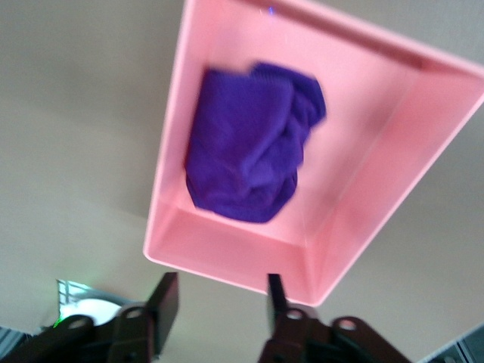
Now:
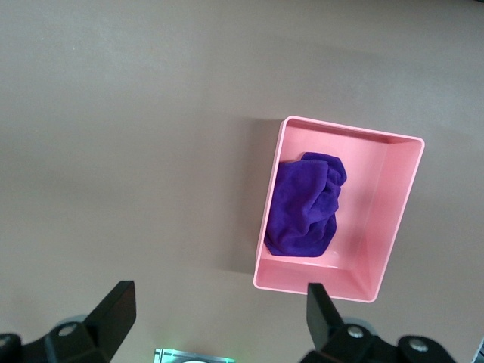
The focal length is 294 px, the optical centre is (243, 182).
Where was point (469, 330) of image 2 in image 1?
[435, 332]
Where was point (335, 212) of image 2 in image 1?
[297, 169]
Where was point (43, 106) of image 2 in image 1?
out of view
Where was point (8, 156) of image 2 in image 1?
out of view
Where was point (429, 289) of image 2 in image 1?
[405, 286]
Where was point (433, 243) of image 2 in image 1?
[433, 237]
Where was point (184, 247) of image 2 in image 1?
[72, 176]
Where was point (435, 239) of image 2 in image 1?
[438, 232]
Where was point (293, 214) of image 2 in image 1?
[226, 161]
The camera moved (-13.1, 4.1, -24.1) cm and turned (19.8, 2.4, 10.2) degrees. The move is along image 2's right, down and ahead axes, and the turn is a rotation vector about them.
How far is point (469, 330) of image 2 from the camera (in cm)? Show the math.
In image 1: (435, 332)
Lens distortion: small
Corrected for the turn = (435, 332) rotated by (-19.8, -2.4, -10.2) degrees = (504, 435)
Disparity in y = 435 − 330 = 105 px
Pixels from centre = 435 − 182 = 253 px
Depth = (focal length × move down − pixels from centre × move ahead) / disparity = (294 × 4.1 − 253 × (-24.1)) / 105 = (1205.4 − (-6097.3)) / 105 = 7302.7 / 105 = 69.5 cm
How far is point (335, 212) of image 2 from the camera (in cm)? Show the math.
In image 1: (297, 169)
Lens distortion: small
Corrected for the turn = (297, 169) rotated by (-19.8, -2.4, -10.2) degrees = (292, 264)
Disparity in y = 264 − 212 = 52 px
Pixels from centre = 264 − 182 = 82 px
Depth = (focal length × move down − pixels from centre × move ahead) / disparity = (294 × 4.1 − 82 × (-24.1)) / 52 = (1205.4 − (-1976.2)) / 52 = 3181.6 / 52 = 61.2 cm
